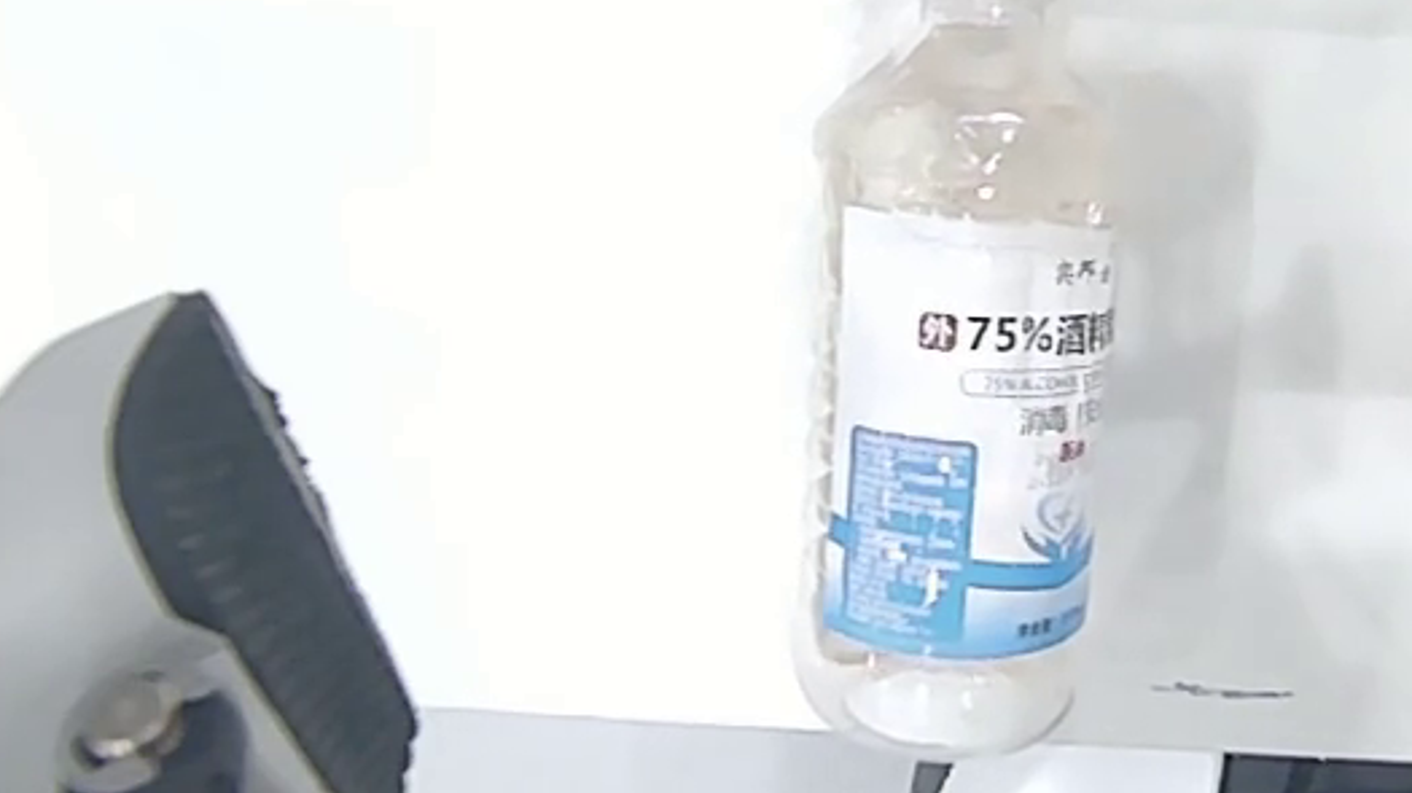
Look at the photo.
Does the blue-and-white label come in narrower than 4 centimetres?
A: No B: Yes
A: No
Camera stays still; the blue-and-white label moves. Right or left to be horizontally centred?
A: left B: right
A: left
